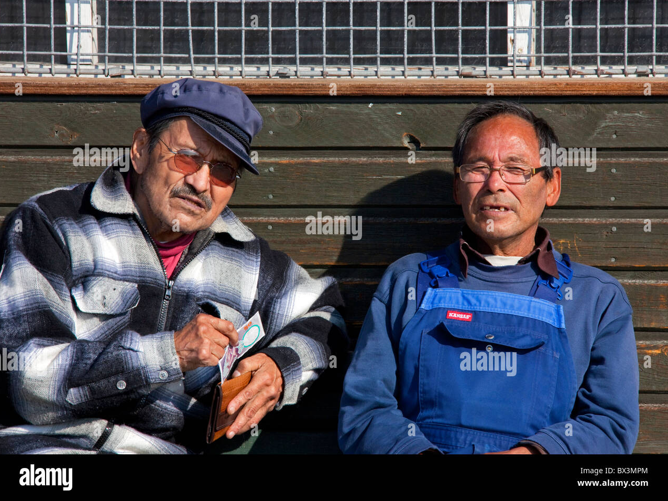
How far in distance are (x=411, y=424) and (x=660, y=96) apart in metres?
2.02

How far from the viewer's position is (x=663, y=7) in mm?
3038

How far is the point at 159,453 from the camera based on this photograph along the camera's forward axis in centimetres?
225

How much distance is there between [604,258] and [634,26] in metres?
1.15

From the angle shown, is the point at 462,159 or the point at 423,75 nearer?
the point at 462,159

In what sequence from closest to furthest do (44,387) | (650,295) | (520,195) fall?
1. (44,387)
2. (520,195)
3. (650,295)

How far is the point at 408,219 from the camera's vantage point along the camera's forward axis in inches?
115

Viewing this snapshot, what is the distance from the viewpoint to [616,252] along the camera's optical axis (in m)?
2.87

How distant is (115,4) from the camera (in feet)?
10.1

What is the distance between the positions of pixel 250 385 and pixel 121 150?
1424 mm

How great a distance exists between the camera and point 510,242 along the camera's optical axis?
2.45m

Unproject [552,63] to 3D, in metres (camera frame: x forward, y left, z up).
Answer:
(3.13, -1.15, 0.99)

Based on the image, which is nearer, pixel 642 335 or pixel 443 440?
pixel 443 440

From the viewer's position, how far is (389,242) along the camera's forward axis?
2.93 metres

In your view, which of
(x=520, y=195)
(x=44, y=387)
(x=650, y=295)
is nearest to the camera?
(x=44, y=387)

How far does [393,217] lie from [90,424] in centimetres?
162

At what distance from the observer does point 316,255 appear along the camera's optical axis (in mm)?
2953

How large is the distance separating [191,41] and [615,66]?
2.19 m

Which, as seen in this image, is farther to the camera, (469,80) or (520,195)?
(469,80)

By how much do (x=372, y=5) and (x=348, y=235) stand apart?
1196mm

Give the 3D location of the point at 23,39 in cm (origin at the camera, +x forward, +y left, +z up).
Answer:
(306, 160, 109)

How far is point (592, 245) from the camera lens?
113 inches

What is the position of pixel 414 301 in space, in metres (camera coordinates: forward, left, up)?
(2.38, -0.32, -0.20)
